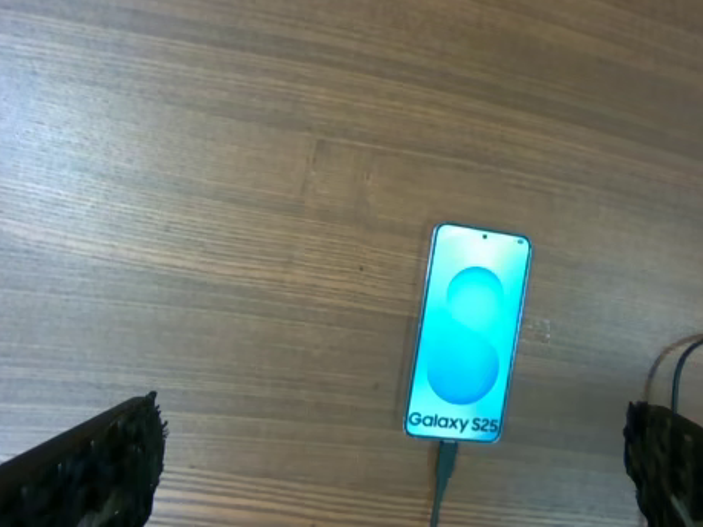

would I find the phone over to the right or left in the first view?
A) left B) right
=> B)
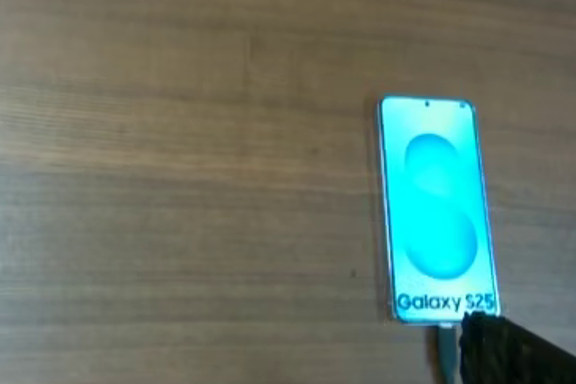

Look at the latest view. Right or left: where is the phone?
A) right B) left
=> A)
